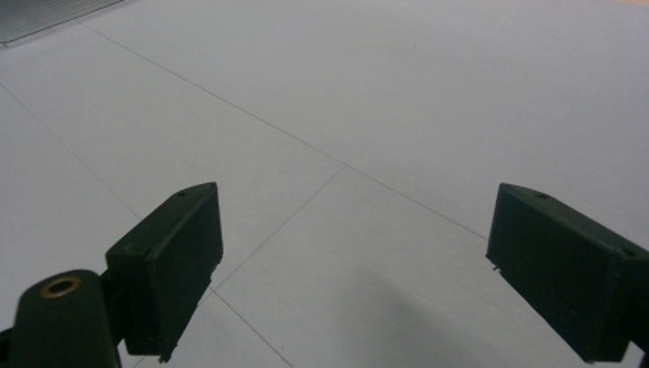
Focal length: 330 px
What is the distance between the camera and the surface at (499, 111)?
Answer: I'd estimate 211 millimetres.
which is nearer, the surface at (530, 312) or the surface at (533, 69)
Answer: The surface at (530, 312), by the look of it.
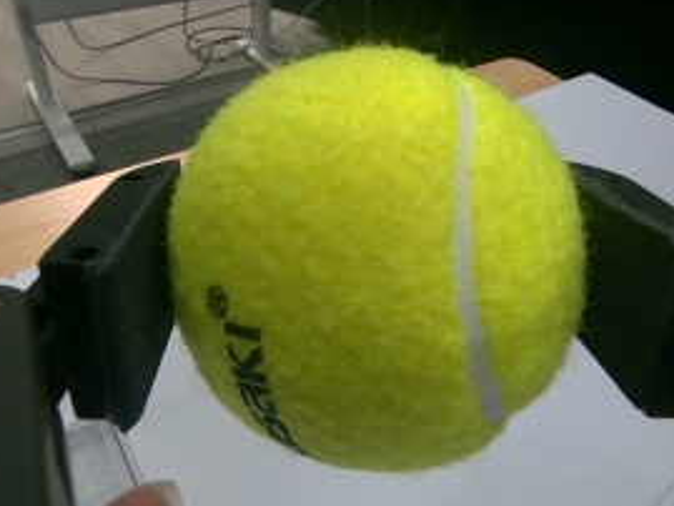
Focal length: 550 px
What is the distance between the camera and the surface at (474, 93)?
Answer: I'd estimate 79 millimetres.
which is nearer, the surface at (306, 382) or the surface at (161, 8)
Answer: The surface at (306, 382), by the look of it.
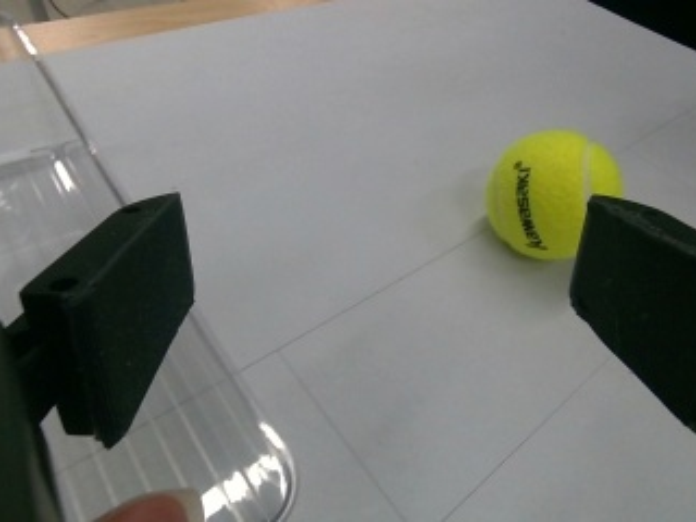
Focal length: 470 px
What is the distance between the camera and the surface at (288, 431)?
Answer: I'd estimate 181 millimetres.
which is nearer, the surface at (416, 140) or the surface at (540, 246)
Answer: The surface at (540, 246), by the look of it.
